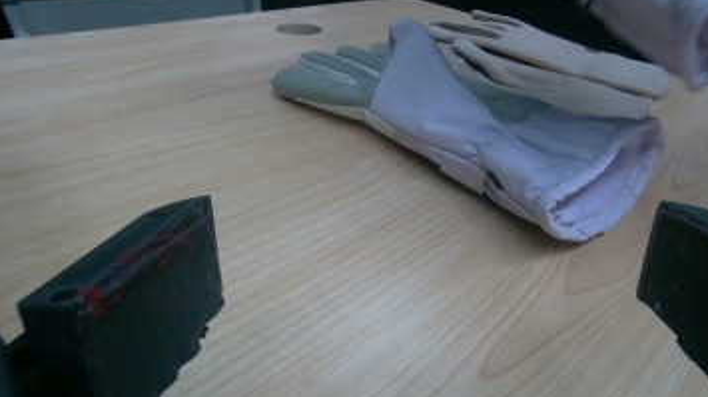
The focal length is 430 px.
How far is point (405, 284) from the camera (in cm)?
17.5
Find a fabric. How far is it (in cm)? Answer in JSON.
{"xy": [561, 164], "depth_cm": 20.5}
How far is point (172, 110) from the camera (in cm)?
28.6
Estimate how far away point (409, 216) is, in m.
0.211
